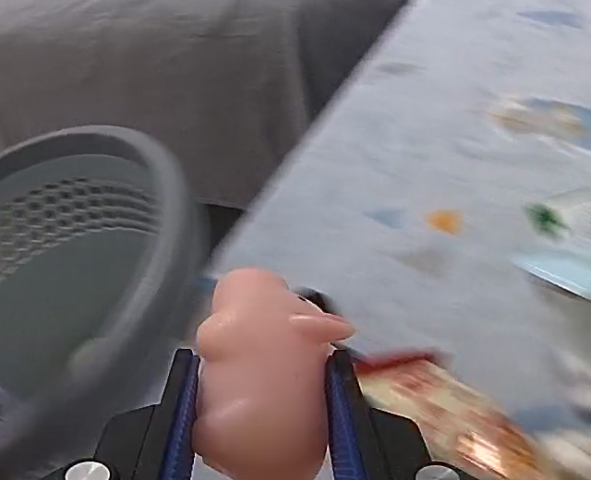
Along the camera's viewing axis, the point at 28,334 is 449 mm out.
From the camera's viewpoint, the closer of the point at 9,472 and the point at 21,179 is the point at 9,472.
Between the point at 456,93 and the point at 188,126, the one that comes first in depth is the point at 456,93.
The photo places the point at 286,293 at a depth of 121 mm.
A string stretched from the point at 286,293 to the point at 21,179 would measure 350 mm.
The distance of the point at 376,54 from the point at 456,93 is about 79 mm.
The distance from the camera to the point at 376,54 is 402 mm.
